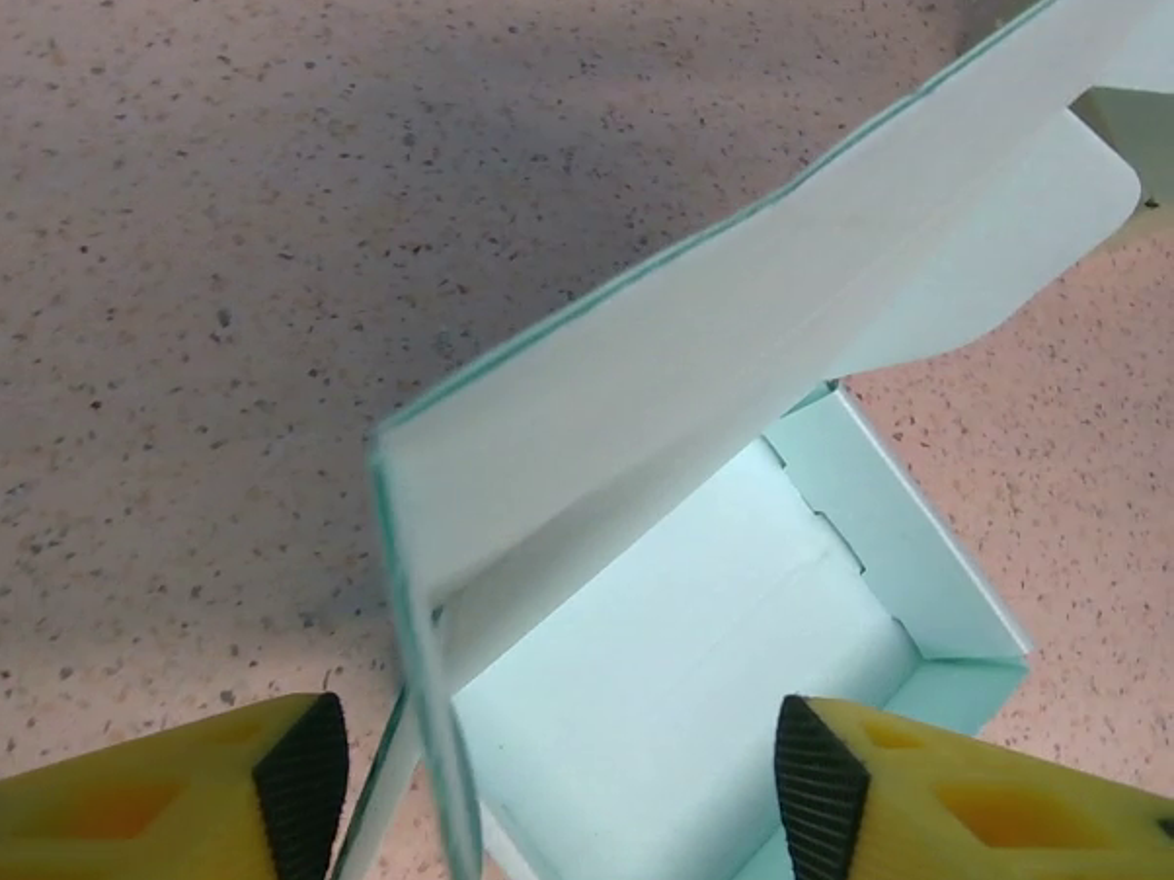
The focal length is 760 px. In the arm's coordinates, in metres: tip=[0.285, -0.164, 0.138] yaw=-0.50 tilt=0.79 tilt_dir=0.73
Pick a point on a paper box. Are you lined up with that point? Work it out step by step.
Paper box: at (765, 562)
Where the gripper would land if it went straight down: (414, 692)
Gap right in the picture ≈ 0.114 m
Gap up in the picture ≈ 0.040 m
Picture right, in the arm's axes = (cos(yaw), sin(yaw)) = (cos(-0.50), sin(-0.50)) = (0.878, -0.479)
Picture up, in the arm's axes = (-sin(yaw), cos(yaw)) = (0.479, 0.878)
Move = gap right × picture right + gap up × picture up = 0.114 × (0.878, -0.479) + 0.040 × (0.479, 0.878) = (0.119, -0.019) m
Goal = tip + move = (0.285, -0.164) + (0.119, -0.019) = (0.404, -0.183) m
Length of the move = √(0.119² + (-0.019)²) = 0.121 m
Lined up (within 0.02 m)? 0.121 ≥ 0.02, so no
